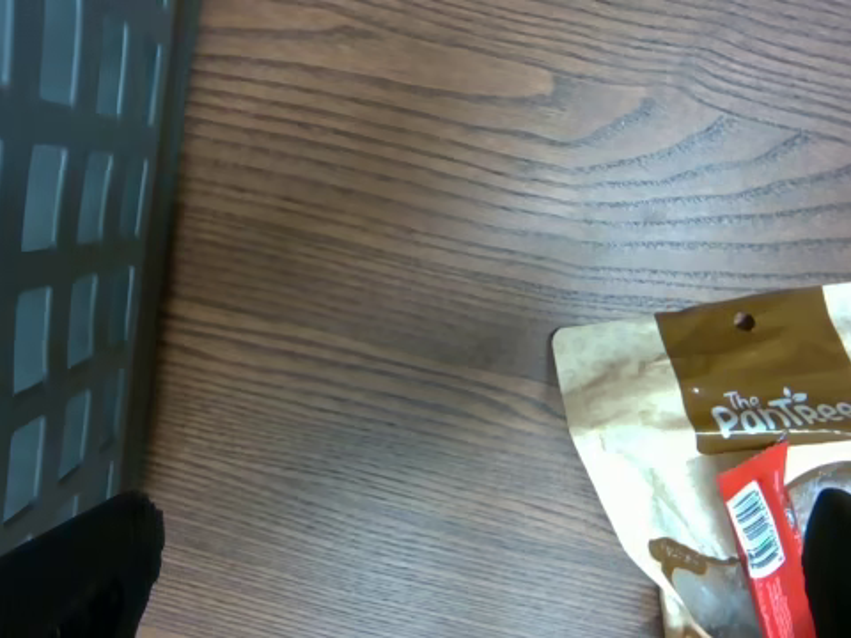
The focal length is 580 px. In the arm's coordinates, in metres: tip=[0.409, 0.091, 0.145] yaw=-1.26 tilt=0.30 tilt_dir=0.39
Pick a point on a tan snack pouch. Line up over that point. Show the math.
Tan snack pouch: at (812, 365)
Spot straight below the gripper: (476, 344)
Error right in the picture ~ 0.135 m
Error up in the picture ~ -0.002 m
Picture right, in the arm's axes = (cos(yaw), sin(yaw)) = (cos(-1.26), sin(-1.26)) = (0.306, -0.952)
Picture up, in the arm's axes = (-sin(yaw), cos(yaw)) = (0.952, 0.306)
Move = error right * picture right + error up * picture up = 0.135 * (0.306, -0.952) + (-0.002) * (0.952, 0.306) = (0.039, -0.129) m
Goal = tip + move = (0.409, 0.091) + (0.039, -0.129) = (0.448, -0.038) m
Length of the move = sqrt(0.039**2 + (-0.129)**2) = 0.135 m
Lined up to begin with (within 0.02 m)? 0.135 >= 0.02, so no
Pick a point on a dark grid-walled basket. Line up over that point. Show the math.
Dark grid-walled basket: at (45, 78)
Spot straight below the gripper: (476, 344)
Error right in the picture ~ -0.103 m
Error up in the picture ~ 0.084 m
Picture right, in the arm's axes = (cos(yaw), sin(yaw)) = (cos(-1.26), sin(-1.26)) = (0.306, -0.952)
Picture up, in the arm's axes = (-sin(yaw), cos(yaw)) = (0.952, 0.306)
Move = error right * picture right + error up * picture up = -0.103 * (0.306, -0.952) + 0.084 * (0.952, 0.306) = (0.048, 0.124) m
Goal = tip + move = (0.409, 0.091) + (0.048, 0.124) = (0.457, 0.215) m
Length of the move = sqrt(0.048**2 + 0.124**2) = 0.133 m
Lined up to begin with (within 0.02 m)? 0.133 >= 0.02, so no
